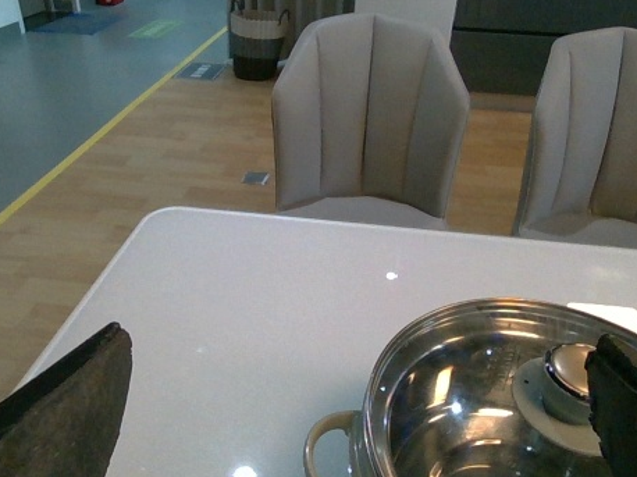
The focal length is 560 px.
The surface at [390, 206] vs the surface at [226, 342]: how much deeper into the scene is the first? Use a full sentence. The depth offset of the surface at [390, 206] relative to the surface at [226, 342] is 0.87m.
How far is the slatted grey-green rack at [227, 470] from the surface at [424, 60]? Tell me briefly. I don't see a slatted grey-green rack.
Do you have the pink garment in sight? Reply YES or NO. NO
Is distance camera to the surface at [570, 219] smaller than 3m? Reply YES or NO. YES
Length of the straight line joining the pot at [461, 456] and the surface at [558, 110]? Use a full sentence. The actual distance between the pot at [461, 456] and the surface at [558, 110] is close to 1.09m.
Between the lid knob and the surface at [444, 67], which is further from where the shot was taken? Use a full sentence. Comparing how far the surface at [444, 67] and the lid knob are from the camera, the farther is the surface at [444, 67].
